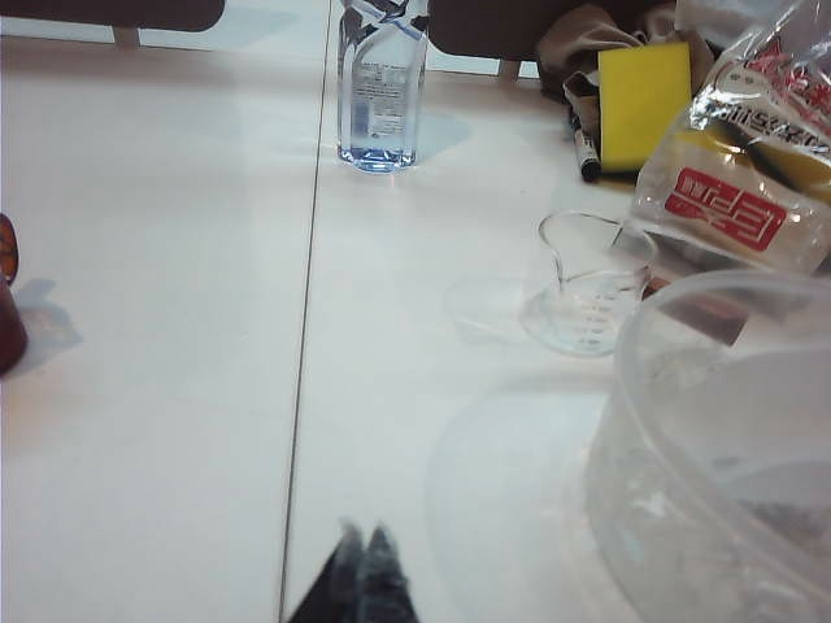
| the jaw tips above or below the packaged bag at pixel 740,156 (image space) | Below |
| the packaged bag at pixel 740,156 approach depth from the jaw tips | 28.3 centimetres |
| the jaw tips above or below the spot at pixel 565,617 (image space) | Above |
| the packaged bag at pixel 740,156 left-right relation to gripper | Right |
